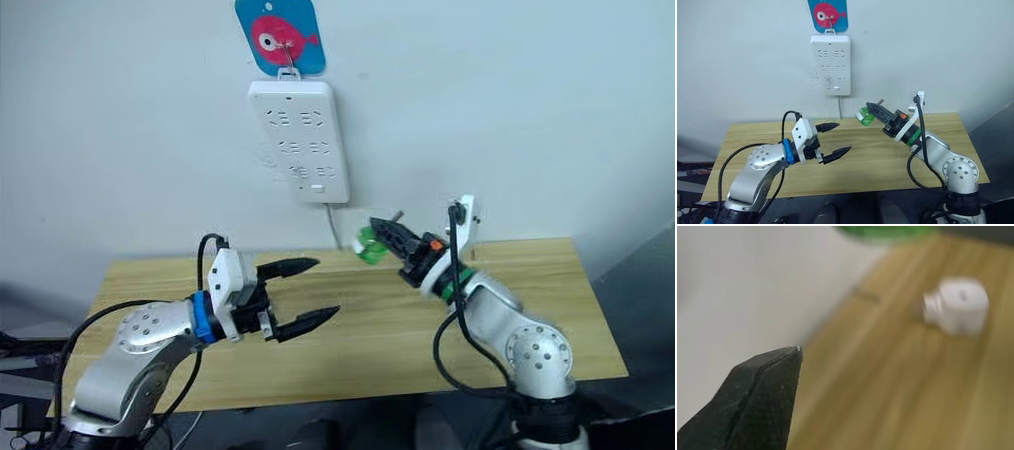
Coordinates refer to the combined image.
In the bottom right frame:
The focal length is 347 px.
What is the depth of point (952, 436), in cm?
31.9
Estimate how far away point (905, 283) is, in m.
0.507
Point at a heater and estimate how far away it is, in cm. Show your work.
Location: (958, 306)
Opposite edges: (922, 306), (989, 306)
Span in the image = 989 − 922 = 67 px
Physical span ≈ 8.2 cm
Depth = focal length × physical span ÷ span in the image = 347 × 8.2 ÷ 67 = 42.5 cm
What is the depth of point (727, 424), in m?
0.063
